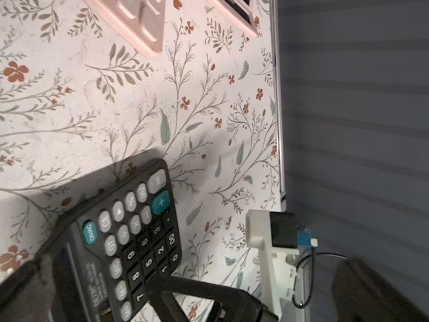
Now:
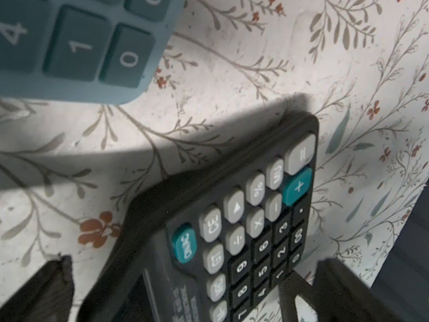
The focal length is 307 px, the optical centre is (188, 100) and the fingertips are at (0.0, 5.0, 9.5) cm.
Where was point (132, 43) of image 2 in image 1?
out of view
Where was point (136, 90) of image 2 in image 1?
out of view
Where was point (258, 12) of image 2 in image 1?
[54, 99]
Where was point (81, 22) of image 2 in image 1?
out of view
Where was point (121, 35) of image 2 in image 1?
out of view
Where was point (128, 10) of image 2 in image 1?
out of view
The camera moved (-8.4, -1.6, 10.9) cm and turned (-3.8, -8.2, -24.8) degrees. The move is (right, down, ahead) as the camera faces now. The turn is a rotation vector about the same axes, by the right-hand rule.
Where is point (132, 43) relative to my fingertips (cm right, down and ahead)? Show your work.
Match in image 1: out of view, so can't triangulate
Depth ≈ 9.0 cm
Right of the camera = (x − centre x) × depth ÷ focal length = (132 − 188) × 9.0 ÷ 307 = -1.6 cm
Down from the camera = (y − centre y) × depth ÷ focal length = (43 − 100) × 9.0 ÷ 307 = -1.7 cm
Offset = (right, down, depth) − fingertips = (-1.6, -1.7, 9.0) − (0.0, 5.0, 9.5) = (-1.6, -6.7, -0.5) cm
Between the fingers? no
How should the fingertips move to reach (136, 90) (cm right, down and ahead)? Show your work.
Match in image 1: out of view, so can't triangulate
Depth ≈ 10.3 cm
Right of the camera = (x − centre x) × depth ÷ focal length = (136 − 188) × 10.3 ÷ 307 = -1.7 cm
Down from the camera = (y − centre y) × depth ÷ focal length = (90 − 100) × 10.3 ÷ 307 = -0.3 cm
Offset = (right, down, depth) − fingertips = (-1.7, -0.3, 10.3) − (0.0, 5.0, 9.5) = (-1.7, -5.3, 0.8) cm
Between the fingers? no
